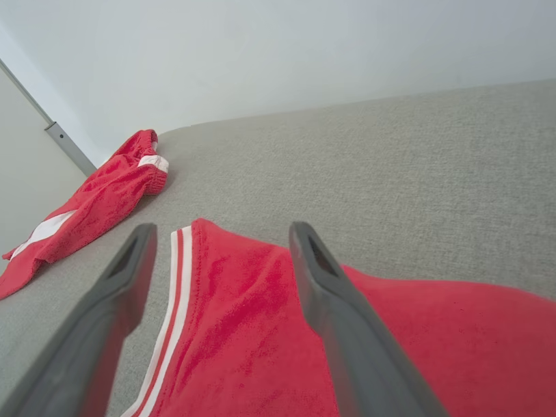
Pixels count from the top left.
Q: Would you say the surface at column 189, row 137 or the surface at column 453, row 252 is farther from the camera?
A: surface at column 189, row 137
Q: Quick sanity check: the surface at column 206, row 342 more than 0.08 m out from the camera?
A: Yes
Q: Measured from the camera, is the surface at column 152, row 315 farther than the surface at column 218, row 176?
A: No
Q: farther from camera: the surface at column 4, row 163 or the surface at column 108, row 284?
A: surface at column 4, row 163
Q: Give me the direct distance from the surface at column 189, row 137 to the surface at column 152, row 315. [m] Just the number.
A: 0.306
